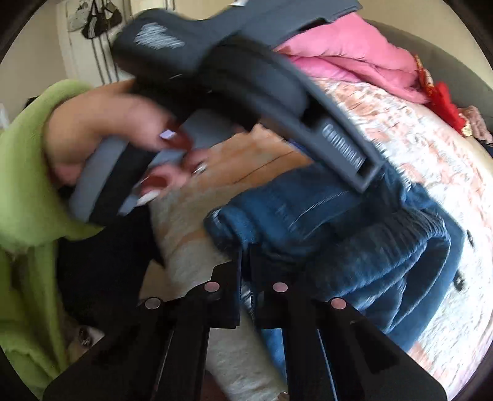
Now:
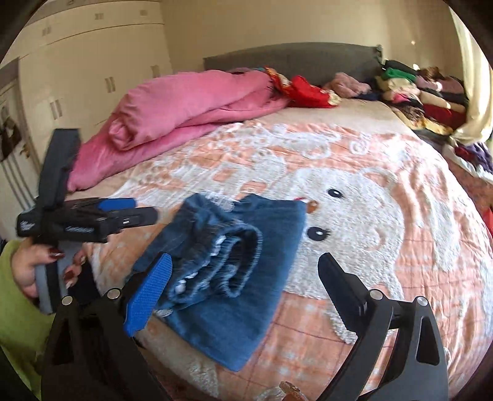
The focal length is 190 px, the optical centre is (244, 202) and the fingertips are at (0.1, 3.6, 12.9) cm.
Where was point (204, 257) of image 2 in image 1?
[393, 258]
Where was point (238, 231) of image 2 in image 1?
[438, 239]
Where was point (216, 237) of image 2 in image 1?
[423, 236]
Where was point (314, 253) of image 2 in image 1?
[450, 302]
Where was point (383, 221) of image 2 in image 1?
out of view
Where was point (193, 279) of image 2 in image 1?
[361, 290]
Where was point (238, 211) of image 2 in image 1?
[414, 200]
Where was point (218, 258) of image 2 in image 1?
[403, 266]
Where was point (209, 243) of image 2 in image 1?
[409, 239]
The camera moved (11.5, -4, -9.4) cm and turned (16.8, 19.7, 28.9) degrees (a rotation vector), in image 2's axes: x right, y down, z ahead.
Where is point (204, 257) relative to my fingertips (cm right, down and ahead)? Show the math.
In image 1: (393, 258)
Lens distortion: too large to triangulate
Estimated depth ≈ 19.0 cm
Right of the camera ≈ -4.3 cm
Down from the camera ≈ 5.7 cm
From the fingertips = (right, down, depth) - fingertips = (-4.3, 5.7, 19.0) - (0.1, 3.6, 12.9) = (-4.4, 2.1, 6.1) cm
Between the fingers? no
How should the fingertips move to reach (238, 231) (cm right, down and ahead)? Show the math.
In image 1: (438, 239)
Lens distortion: too large to triangulate
Estimated depth ≈ 21.3 cm
Right of the camera = (x - centre x) · depth / focal length = (238 - 244) · 21.3 / 190 = -0.7 cm
Down from the camera = (y - centre y) · depth / focal length = (231 - 202) · 21.3 / 190 = 3.3 cm
From the fingertips = (right, down, depth) - fingertips = (-0.7, 3.3, 21.3) - (0.1, 3.6, 12.9) = (-0.8, -0.3, 8.4) cm
Between the fingers? no
